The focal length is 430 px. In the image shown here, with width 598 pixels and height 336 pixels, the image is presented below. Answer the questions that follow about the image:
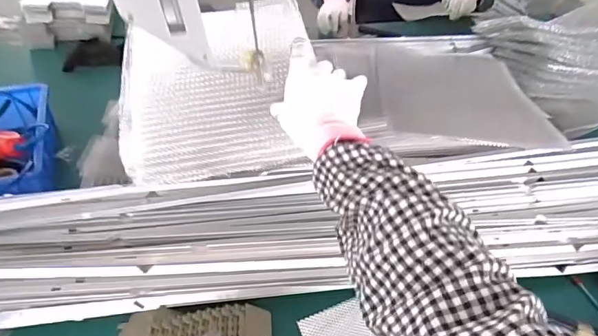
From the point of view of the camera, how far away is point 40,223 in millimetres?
592

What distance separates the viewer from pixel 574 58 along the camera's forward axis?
832 millimetres

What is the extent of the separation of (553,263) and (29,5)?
4.163 feet

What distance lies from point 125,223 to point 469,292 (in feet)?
1.59

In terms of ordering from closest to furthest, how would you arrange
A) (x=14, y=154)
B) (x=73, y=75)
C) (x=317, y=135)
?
1. (x=317, y=135)
2. (x=14, y=154)
3. (x=73, y=75)

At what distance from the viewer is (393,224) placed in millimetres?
334

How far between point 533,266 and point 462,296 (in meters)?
0.43

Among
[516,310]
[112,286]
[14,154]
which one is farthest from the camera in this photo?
[14,154]

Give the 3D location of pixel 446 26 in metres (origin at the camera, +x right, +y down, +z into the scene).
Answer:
(0.460, -0.437, 1.329)

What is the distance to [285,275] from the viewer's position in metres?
0.57

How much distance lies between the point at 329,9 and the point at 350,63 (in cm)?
48.3

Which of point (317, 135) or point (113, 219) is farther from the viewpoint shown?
point (113, 219)

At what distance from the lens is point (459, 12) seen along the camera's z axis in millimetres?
1284

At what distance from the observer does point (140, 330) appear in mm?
552

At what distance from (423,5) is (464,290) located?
1432mm

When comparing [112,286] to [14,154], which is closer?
[112,286]

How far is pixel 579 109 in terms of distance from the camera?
0.89 meters

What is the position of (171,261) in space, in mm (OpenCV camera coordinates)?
(-159, 118, 547)

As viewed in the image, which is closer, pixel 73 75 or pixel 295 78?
pixel 295 78

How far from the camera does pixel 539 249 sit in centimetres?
61.3

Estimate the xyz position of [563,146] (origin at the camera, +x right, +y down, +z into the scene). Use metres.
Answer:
(0.387, -0.032, 0.598)

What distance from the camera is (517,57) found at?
0.93 meters

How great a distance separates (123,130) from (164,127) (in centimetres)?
4.7
